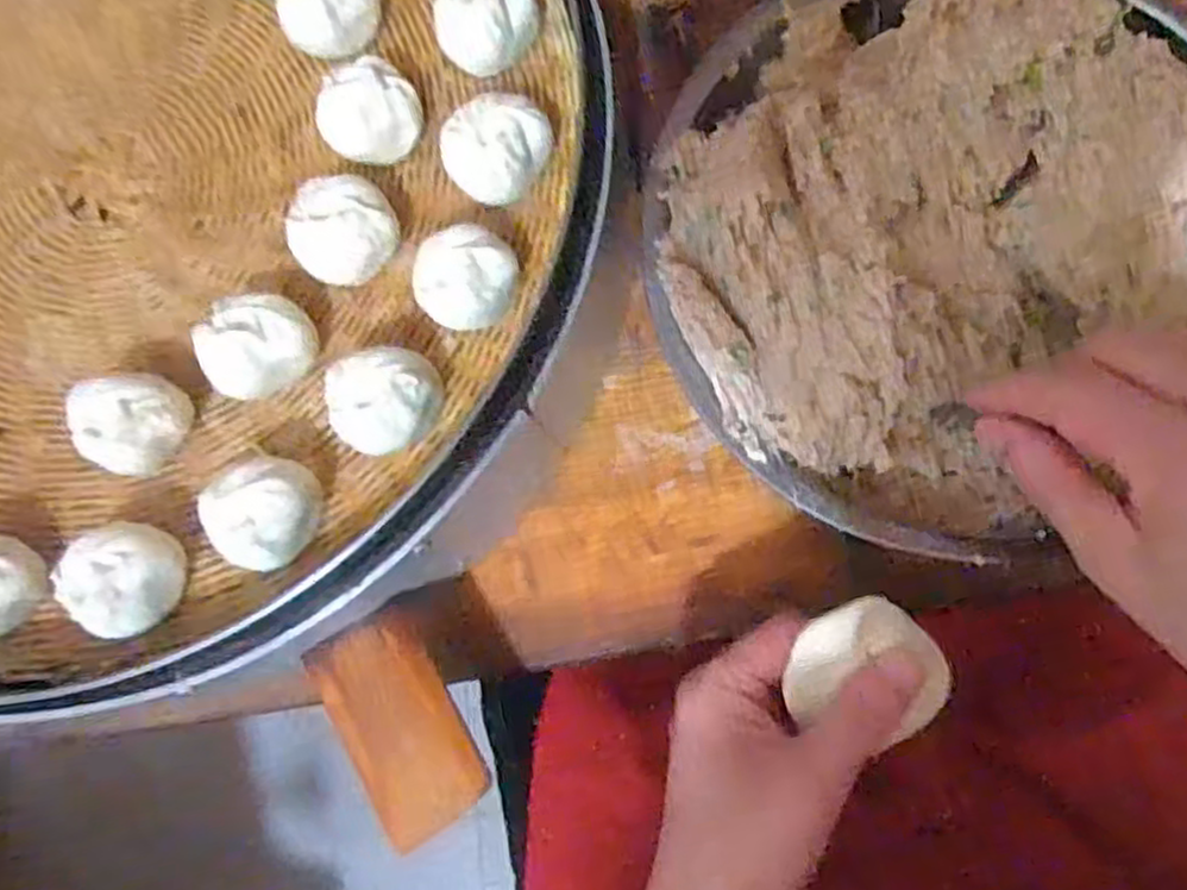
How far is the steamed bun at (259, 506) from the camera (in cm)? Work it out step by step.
Opposite edges: (197, 513), (323, 513)
Actual size: about 4.9 cm
Apparent size = 323 - 197 = 126 px
Focal length: about 880 px
Depth = focal length * actual size / apparent size = 880 * 4.9 / 126 = 34.2 cm
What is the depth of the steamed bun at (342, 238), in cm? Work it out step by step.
Opposite edges: (284, 231), (400, 231)
Actual size: about 4.8 cm
Apparent size = 400 - 284 = 116 px
Depth = focal length * actual size / apparent size = 880 * 4.8 / 116 = 36.4 cm
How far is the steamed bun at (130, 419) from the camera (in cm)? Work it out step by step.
Opposite edges: (65, 421), (195, 421)
Actual size: about 5.3 cm
Apparent size = 195 - 65 = 130 px
Depth = focal length * actual size / apparent size = 880 * 5.3 / 130 = 35.9 cm
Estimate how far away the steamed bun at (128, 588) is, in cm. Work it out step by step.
Opposite edges: (50, 578), (188, 578)
Actual size: about 5.3 cm
Apparent size = 188 - 50 = 138 px
Depth = focal length * actual size / apparent size = 880 * 5.3 / 138 = 33.8 cm
